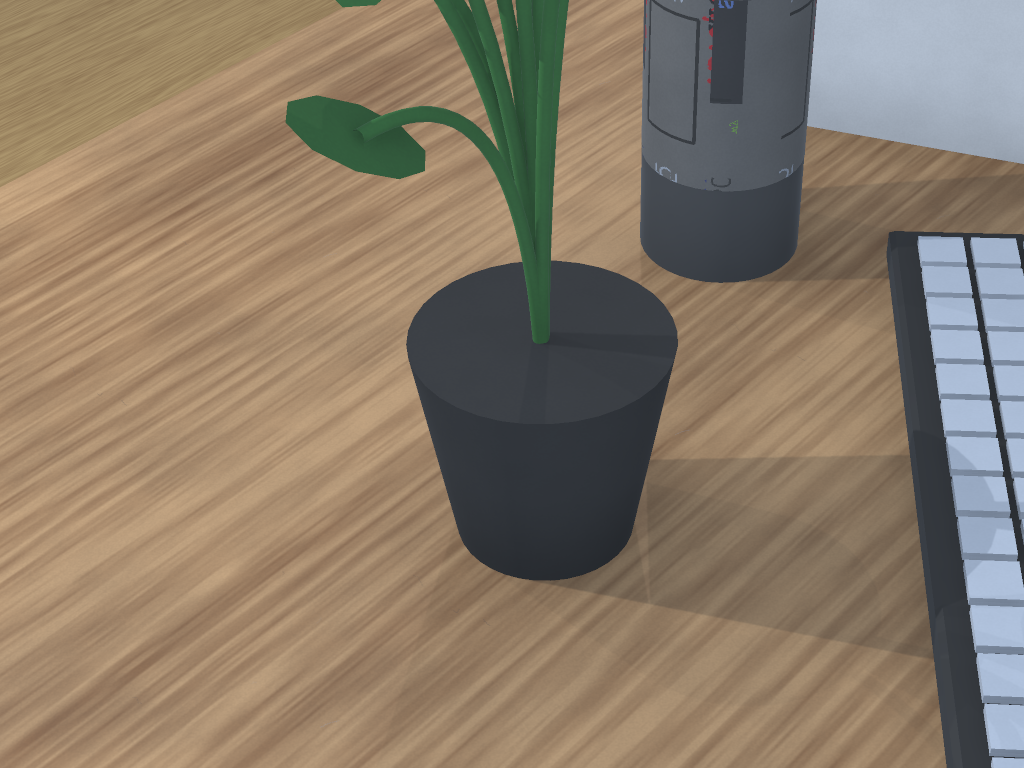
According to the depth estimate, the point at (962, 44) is 75.4 centimetres from the camera.
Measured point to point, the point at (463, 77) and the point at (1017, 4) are 23.8 centimetres apart.
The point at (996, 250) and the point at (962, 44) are 10.1 centimetres apart.
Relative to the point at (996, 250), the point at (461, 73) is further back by 14.6 centimetres.
